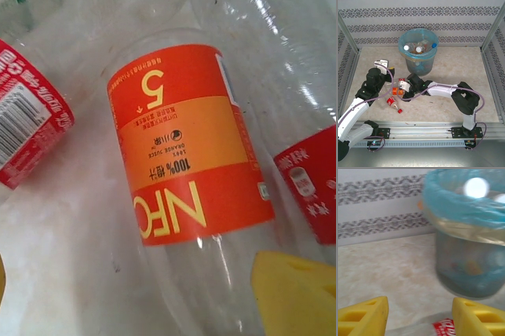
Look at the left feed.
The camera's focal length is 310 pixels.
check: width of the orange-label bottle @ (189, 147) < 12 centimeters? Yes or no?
Yes
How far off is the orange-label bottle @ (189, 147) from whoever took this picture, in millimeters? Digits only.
113
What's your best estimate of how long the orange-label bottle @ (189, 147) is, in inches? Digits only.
2.9
